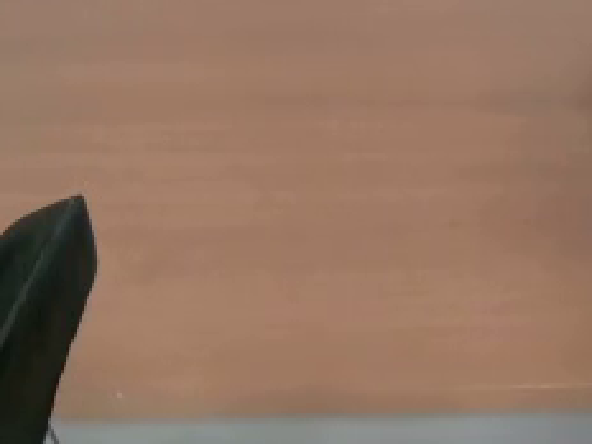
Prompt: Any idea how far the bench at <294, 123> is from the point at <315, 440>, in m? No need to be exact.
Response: 0.23 m

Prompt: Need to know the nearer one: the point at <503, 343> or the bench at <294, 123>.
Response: the point at <503, 343>

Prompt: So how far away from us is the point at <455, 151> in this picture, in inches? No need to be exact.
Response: 21 in

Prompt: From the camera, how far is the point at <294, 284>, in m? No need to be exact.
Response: 0.43 m

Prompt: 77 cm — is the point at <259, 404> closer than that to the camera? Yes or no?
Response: yes

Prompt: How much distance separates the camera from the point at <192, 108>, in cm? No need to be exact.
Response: 58 cm

